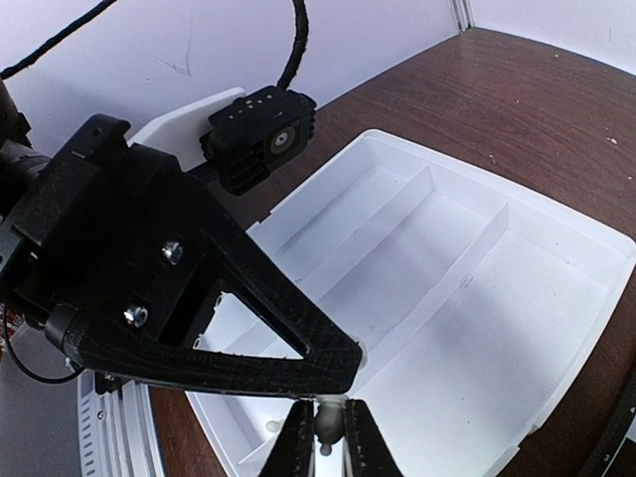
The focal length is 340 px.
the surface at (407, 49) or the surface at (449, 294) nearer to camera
surface at (449, 294)
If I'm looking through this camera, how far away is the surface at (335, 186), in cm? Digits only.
33.3
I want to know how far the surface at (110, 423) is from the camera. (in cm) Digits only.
26.4
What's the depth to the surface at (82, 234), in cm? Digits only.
7.2
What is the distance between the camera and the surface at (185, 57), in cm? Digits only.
42.0
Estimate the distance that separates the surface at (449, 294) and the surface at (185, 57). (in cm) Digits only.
46.4
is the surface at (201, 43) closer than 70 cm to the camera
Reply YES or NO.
YES
